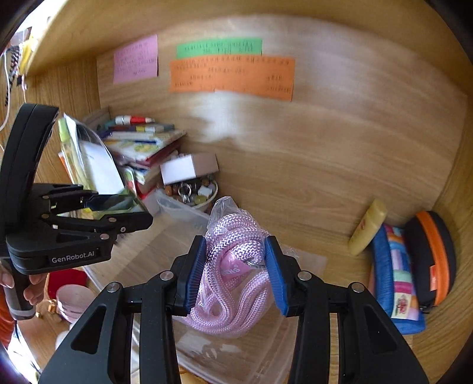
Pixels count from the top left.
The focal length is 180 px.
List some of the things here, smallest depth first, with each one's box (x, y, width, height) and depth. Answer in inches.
- green paper note: [176, 38, 86, 21]; 7.8 in
- yellow tube: [348, 198, 39, 58]; 8.2 in
- orange paper note: [170, 55, 125, 46]; 8.3 in
- book: [104, 130, 82, 36]; 9.6 in
- pink paper note: [113, 35, 45, 49]; 9.9 in
- small white box: [161, 153, 58, 32]; 10.4 in
- book: [105, 131, 56, 12]; 10.7 in
- red white pen: [115, 115, 40, 10]; 11.5 in
- book: [98, 123, 77, 16]; 11.7 in

